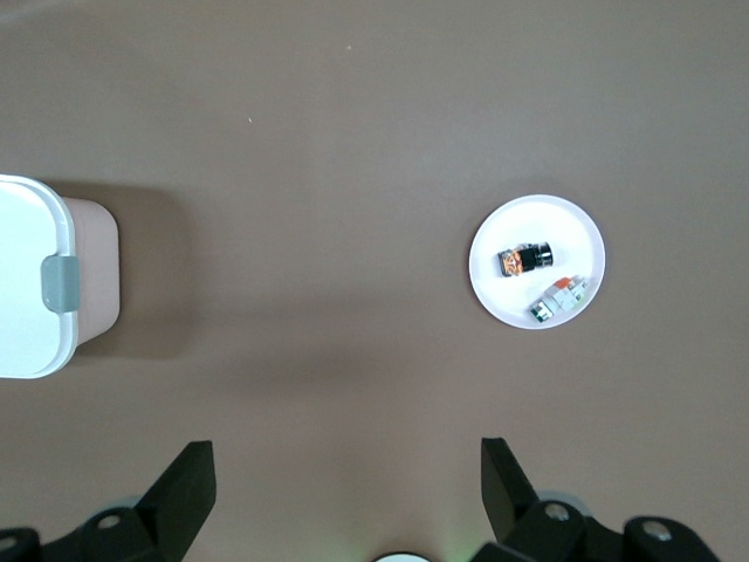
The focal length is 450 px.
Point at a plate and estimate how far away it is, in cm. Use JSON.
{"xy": [534, 219], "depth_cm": 62.0}
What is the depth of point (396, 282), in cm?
64.9
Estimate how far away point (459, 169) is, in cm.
62.3
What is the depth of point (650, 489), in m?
0.67
